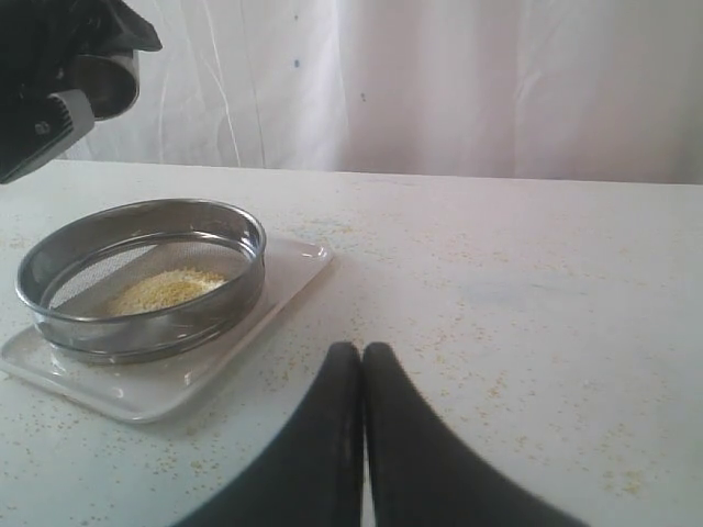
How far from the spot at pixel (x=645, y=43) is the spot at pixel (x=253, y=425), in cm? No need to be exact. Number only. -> 61
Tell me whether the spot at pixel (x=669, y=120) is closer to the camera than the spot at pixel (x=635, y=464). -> No
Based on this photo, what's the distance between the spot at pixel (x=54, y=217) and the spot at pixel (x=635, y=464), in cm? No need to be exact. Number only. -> 68
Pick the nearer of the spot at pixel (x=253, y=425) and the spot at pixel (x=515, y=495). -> spot at pixel (x=515, y=495)
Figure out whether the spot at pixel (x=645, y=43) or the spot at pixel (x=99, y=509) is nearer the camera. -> spot at pixel (x=99, y=509)
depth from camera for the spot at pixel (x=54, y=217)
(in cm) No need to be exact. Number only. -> 70
